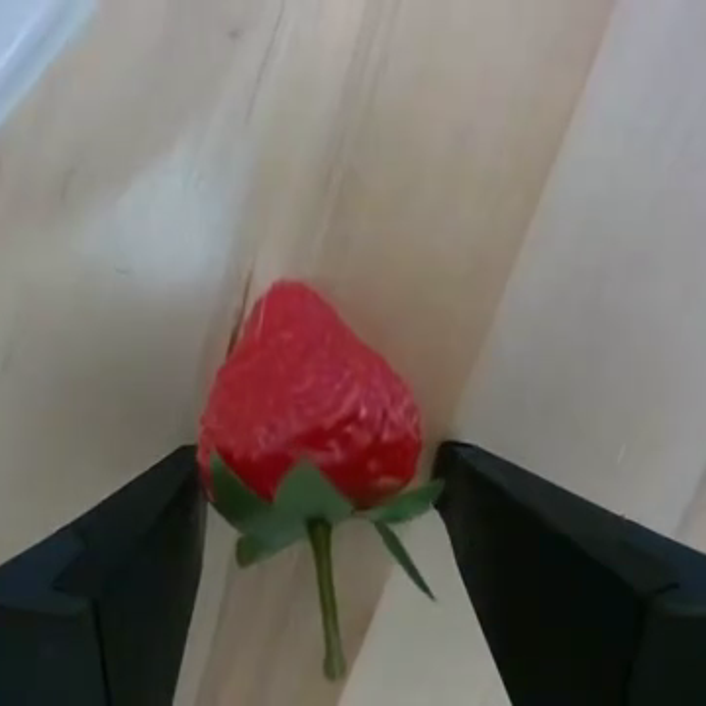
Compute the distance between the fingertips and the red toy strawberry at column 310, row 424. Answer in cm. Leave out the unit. 2.6
